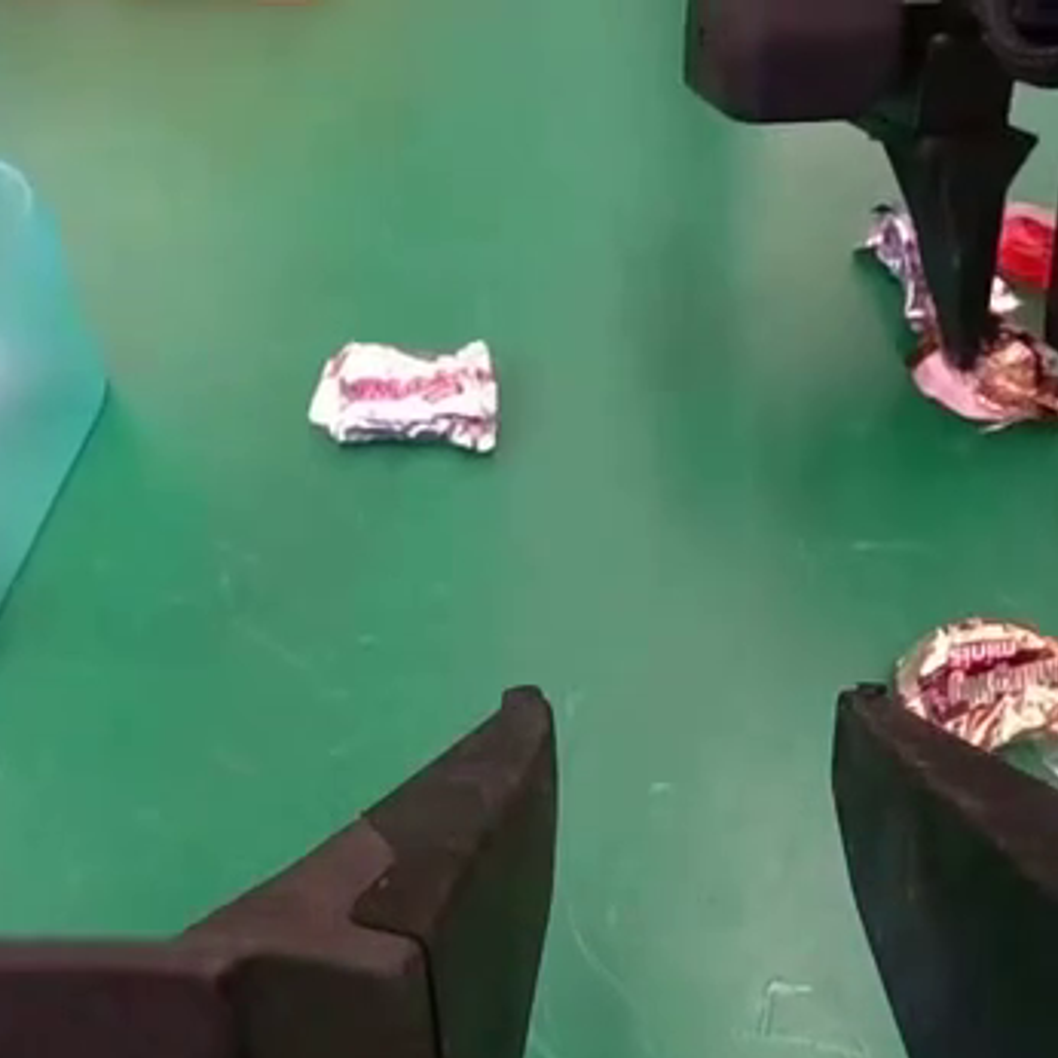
Prompt: Can you estimate how long the silvery candy is?
Response: 2.1 inches

Prompt: Range to the silvery candy?
Response: 11.2 inches

